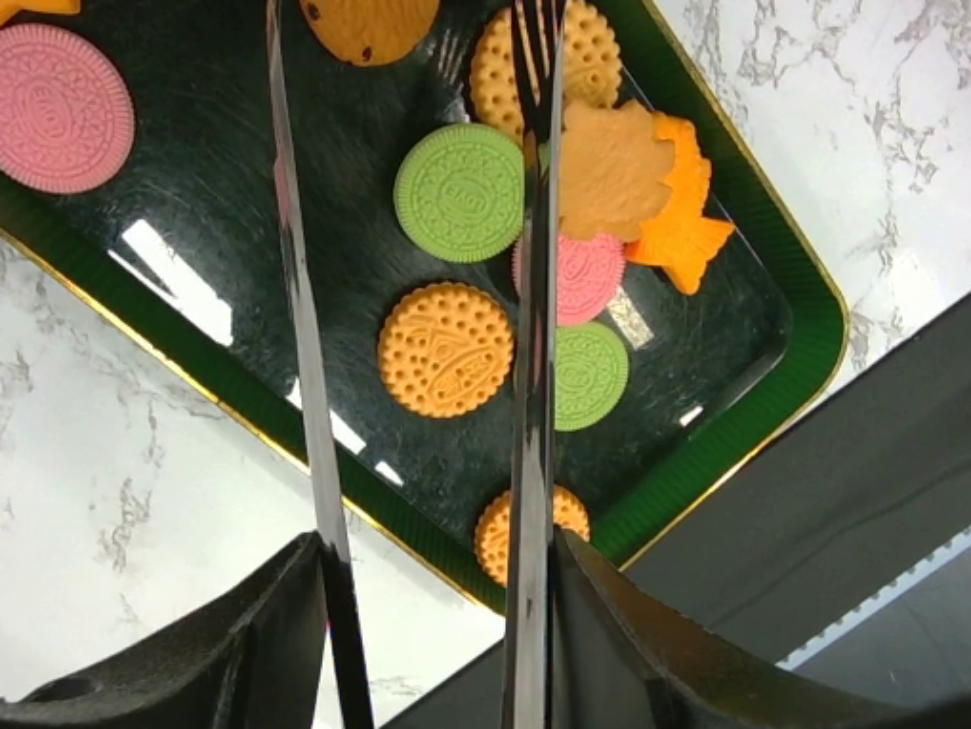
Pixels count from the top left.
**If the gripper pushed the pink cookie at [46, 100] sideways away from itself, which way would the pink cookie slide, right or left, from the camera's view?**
Left

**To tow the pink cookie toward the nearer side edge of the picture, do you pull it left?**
Yes

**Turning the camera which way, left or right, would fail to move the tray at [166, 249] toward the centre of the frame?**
Right

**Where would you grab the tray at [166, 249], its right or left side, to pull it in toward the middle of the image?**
Right

